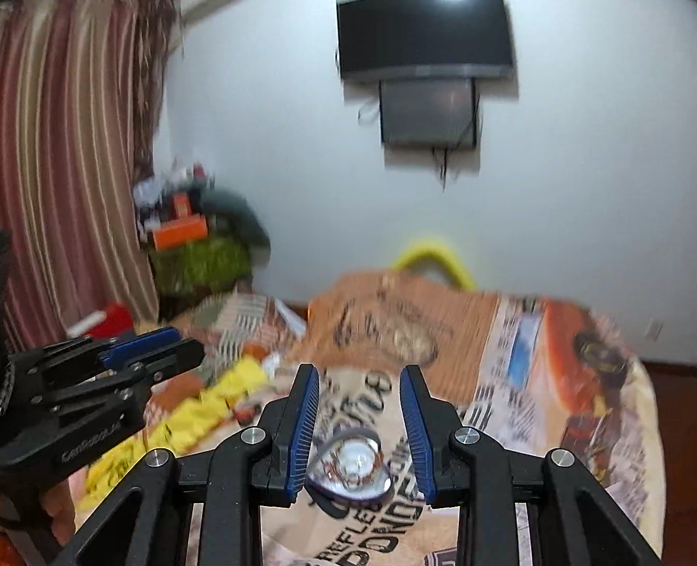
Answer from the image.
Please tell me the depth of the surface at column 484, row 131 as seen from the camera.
113.2 cm
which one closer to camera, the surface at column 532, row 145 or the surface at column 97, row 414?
The surface at column 97, row 414
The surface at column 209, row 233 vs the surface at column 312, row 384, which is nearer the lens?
The surface at column 312, row 384
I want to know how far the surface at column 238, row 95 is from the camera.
152.2 cm
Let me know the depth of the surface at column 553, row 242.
117.5 cm
